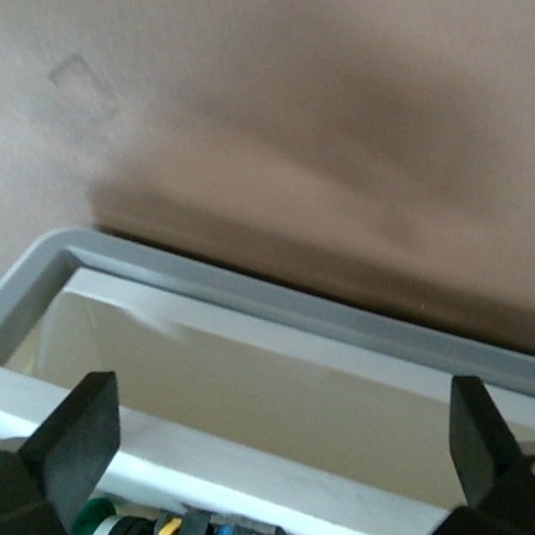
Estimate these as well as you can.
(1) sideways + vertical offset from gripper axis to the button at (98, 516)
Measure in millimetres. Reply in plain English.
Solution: Translate 64 mm to the left and 49 mm down.
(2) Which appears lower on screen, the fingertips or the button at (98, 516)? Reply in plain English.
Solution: The button at (98, 516) is lower in the picture.
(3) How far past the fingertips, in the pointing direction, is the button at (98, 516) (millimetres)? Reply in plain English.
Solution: 20 mm along the approach axis.
